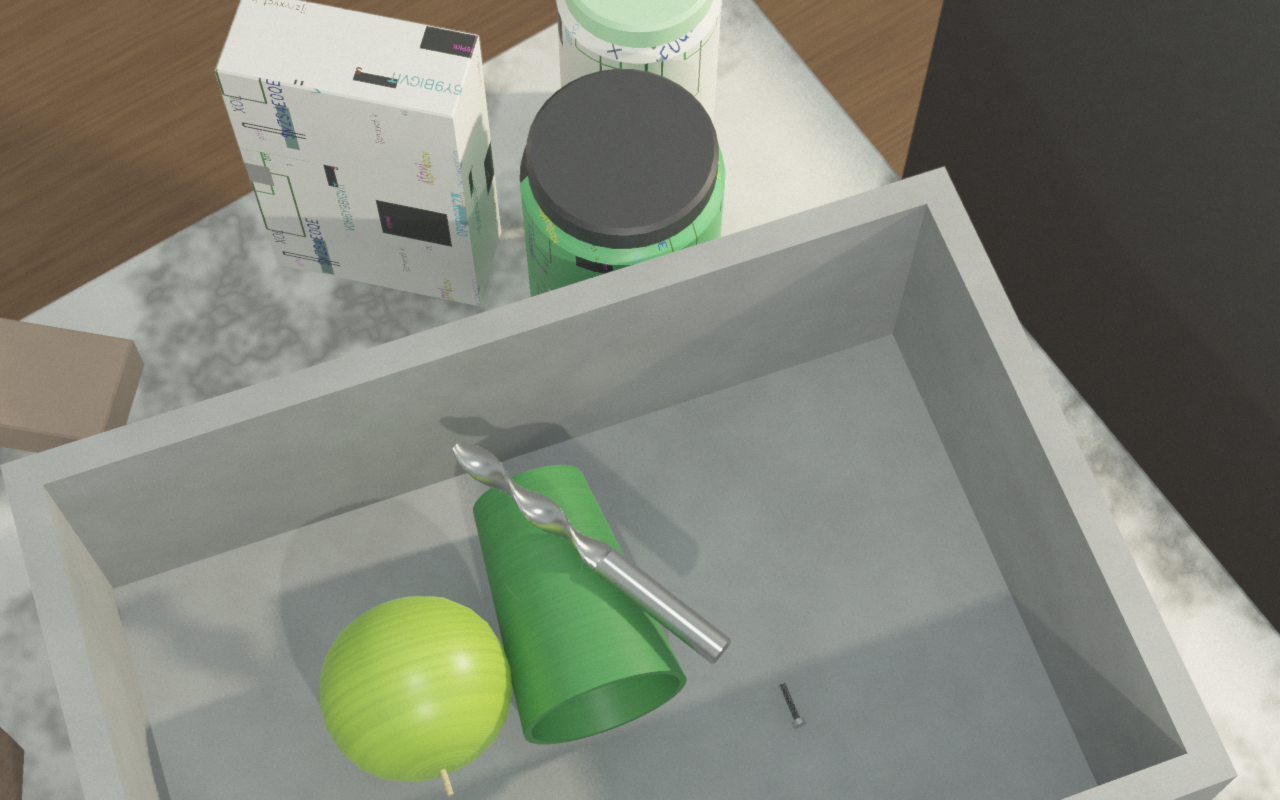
The box seen at (365, 145) to the jar seen at (617, 177), how far? Answer in a sentence.
The jar seen at (617, 177) lies at a distance from the box seen at (365, 145) of about 10.3 cm.
Please tell me the depth of the box seen at (365, 145) as seen from the camera. Answer in a sentence.
The range from the camera to the box seen at (365, 145) is 82.8 cm.
Please report the distance between the lens and the bolt seen at (792, 707). Answer in a sentence.
The bolt seen at (792, 707) has a depth from the camera of 85.7 cm.
